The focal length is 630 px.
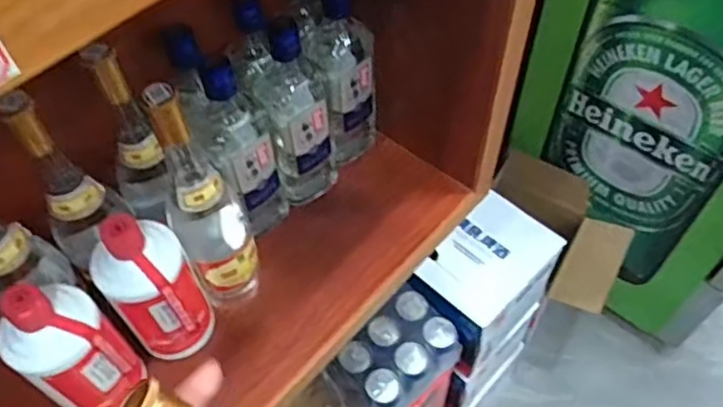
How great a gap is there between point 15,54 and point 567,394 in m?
1.692

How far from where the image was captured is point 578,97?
130.0cm

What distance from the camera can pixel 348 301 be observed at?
26.36 inches

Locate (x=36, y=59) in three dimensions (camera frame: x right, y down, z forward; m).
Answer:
(-0.115, -0.051, 0.223)

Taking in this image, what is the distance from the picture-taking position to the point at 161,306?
1.803 ft

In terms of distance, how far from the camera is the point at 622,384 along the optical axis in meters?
1.708

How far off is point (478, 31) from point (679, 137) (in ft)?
2.599

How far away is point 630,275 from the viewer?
5.003 feet

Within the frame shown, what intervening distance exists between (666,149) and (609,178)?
178mm

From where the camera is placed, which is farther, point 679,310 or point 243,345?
point 679,310

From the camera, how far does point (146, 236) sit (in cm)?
53.9

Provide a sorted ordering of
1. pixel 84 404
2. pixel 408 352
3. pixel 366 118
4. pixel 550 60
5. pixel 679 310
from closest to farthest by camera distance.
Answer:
pixel 84 404, pixel 366 118, pixel 408 352, pixel 550 60, pixel 679 310

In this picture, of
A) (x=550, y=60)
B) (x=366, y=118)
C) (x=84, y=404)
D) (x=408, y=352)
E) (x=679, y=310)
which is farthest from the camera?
(x=679, y=310)

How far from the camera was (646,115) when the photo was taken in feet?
3.991

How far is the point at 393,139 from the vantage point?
0.783 metres

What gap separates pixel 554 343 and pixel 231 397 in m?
1.252

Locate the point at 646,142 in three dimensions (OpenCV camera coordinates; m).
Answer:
(0.566, -0.122, 1.253)

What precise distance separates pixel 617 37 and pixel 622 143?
0.256 m

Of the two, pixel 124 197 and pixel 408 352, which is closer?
pixel 124 197

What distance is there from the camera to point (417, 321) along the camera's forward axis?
1053 millimetres

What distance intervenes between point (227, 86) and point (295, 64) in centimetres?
8.2

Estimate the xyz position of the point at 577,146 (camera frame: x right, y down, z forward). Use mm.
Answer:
(481, -126, 1398)
